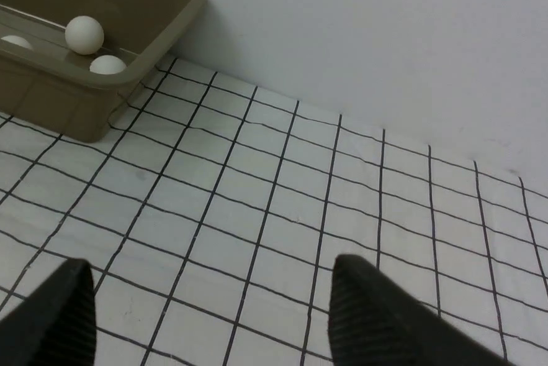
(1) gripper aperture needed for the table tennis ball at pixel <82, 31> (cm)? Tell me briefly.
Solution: Width-wise, the table tennis ball at pixel <82, 31> comes in at 4.0 cm.
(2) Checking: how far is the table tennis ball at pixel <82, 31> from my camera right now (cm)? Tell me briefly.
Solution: The table tennis ball at pixel <82, 31> is at a depth of 58.1 cm.
